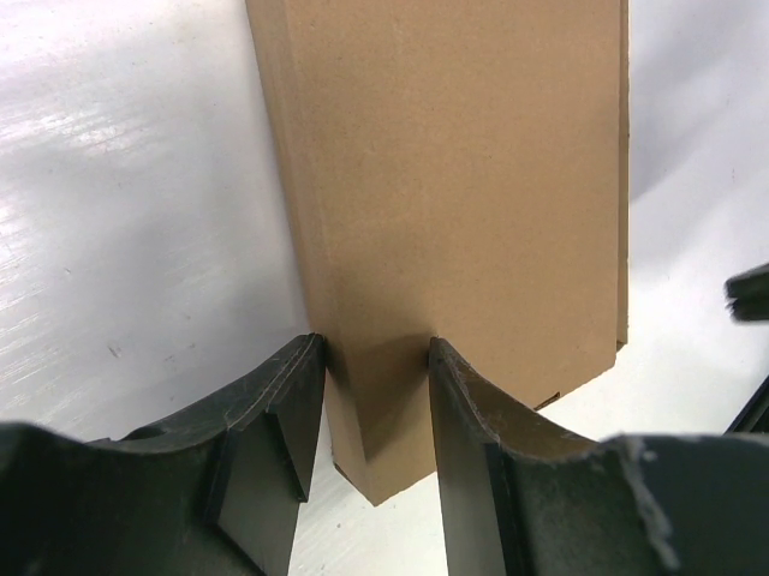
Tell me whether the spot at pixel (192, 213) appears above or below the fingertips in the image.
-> above
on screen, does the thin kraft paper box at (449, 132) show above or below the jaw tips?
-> above
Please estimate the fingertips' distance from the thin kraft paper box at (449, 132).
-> 3 inches
